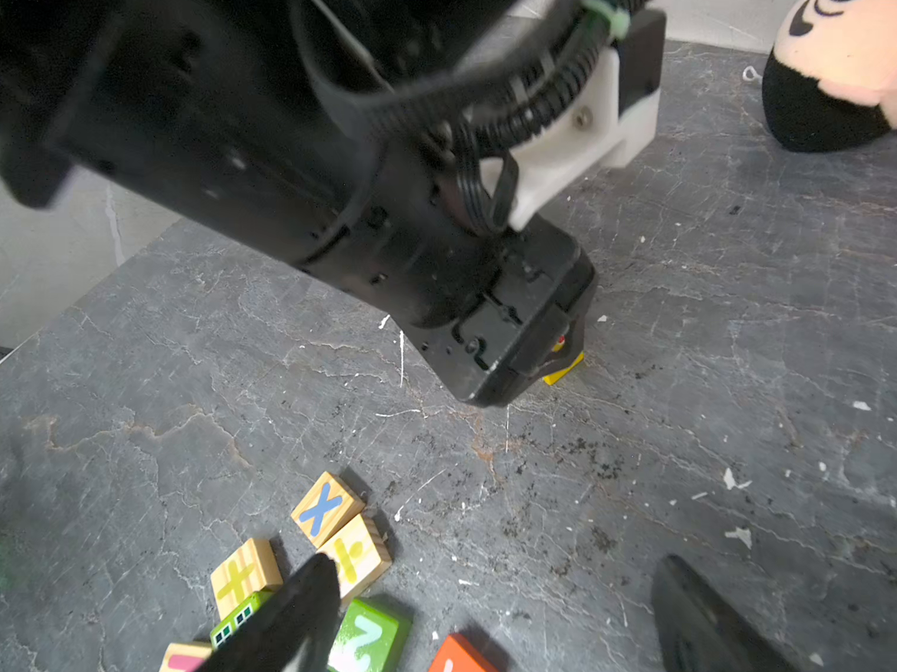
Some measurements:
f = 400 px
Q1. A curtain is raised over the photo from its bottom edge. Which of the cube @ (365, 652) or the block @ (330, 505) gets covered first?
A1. The cube.

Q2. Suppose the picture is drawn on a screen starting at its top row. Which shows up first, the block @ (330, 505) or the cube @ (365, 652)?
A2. The block.

